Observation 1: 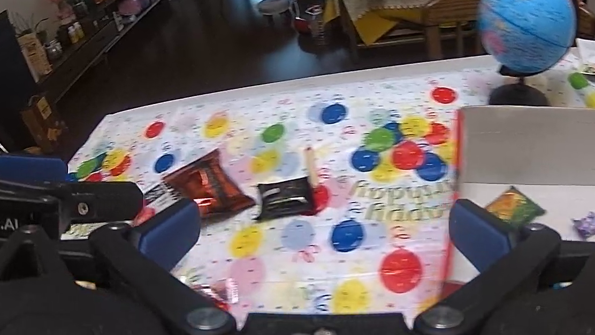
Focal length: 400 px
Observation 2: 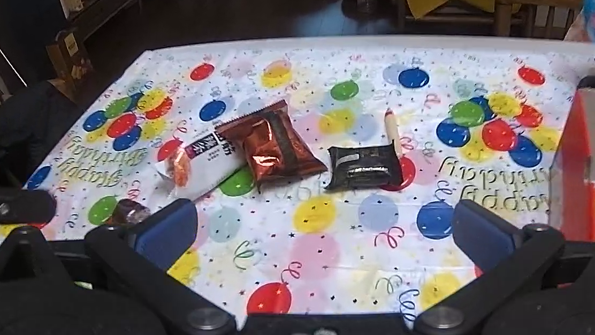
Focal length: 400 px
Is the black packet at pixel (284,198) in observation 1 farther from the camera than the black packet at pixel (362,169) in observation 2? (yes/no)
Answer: yes
